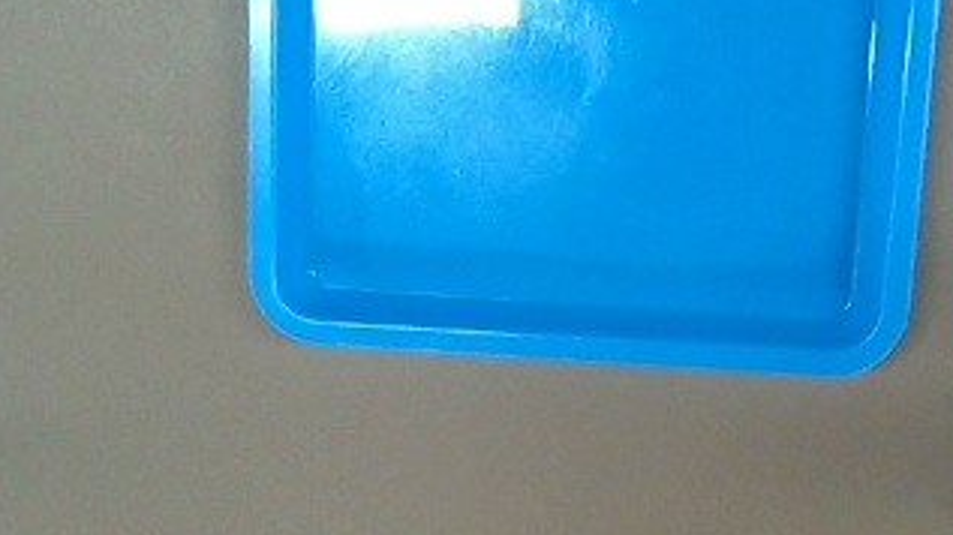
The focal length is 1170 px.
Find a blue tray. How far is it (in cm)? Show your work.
Position in the image: (596, 67)
Edges: (252, 67), (927, 105)
Size in the image = √((927 - 252)² + (105 - 67)²) = 676 px
Real size ≈ 33.4 cm
Depth = focal length · real size / size in the image = 1170 · 33.4 / 676 = 57.8 cm
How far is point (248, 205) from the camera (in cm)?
61.6
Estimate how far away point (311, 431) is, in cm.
63.6
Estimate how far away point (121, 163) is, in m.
0.613
